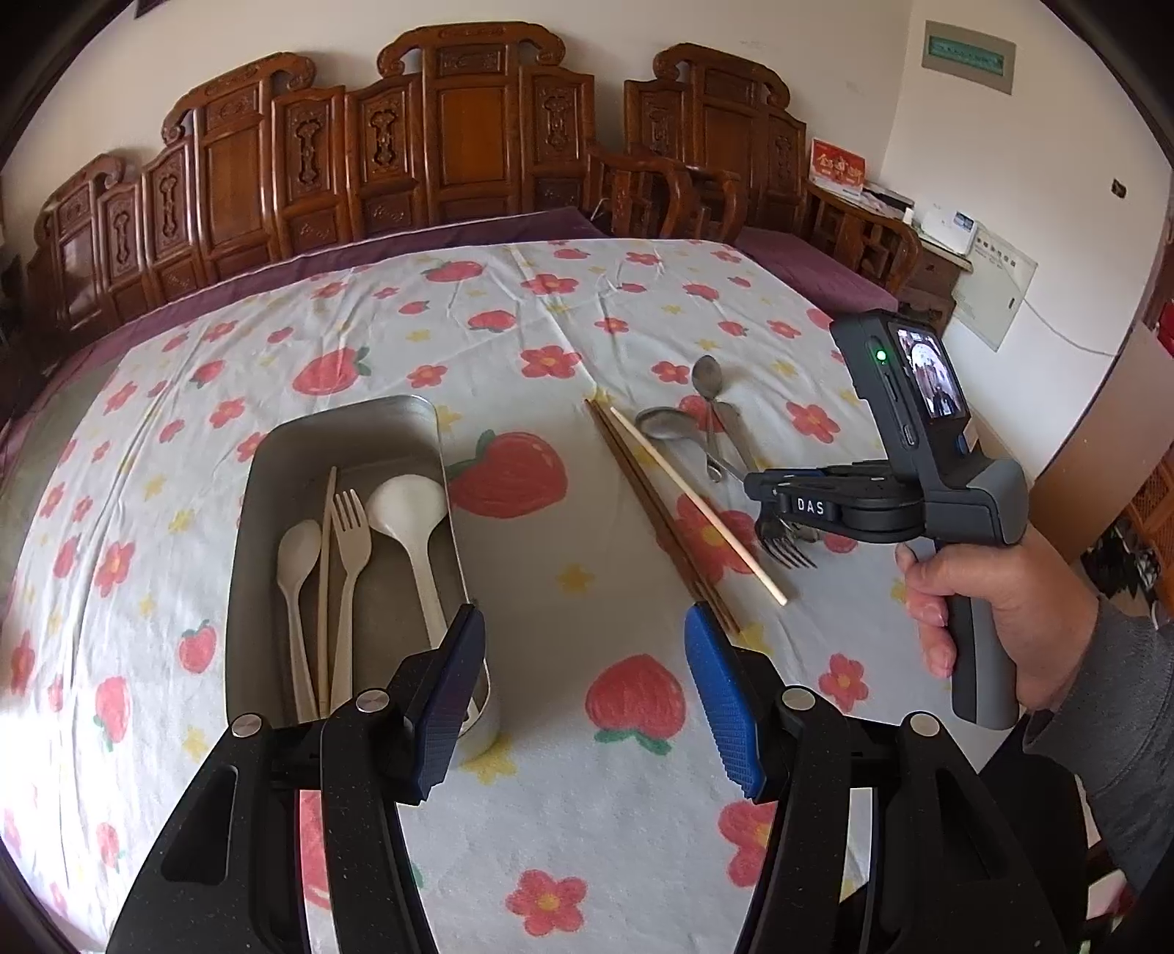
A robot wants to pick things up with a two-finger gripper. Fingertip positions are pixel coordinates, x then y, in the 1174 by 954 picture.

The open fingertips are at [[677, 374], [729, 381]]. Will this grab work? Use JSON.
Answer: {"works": true}

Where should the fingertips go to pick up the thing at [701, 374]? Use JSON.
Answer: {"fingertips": [[680, 371], [731, 387]]}

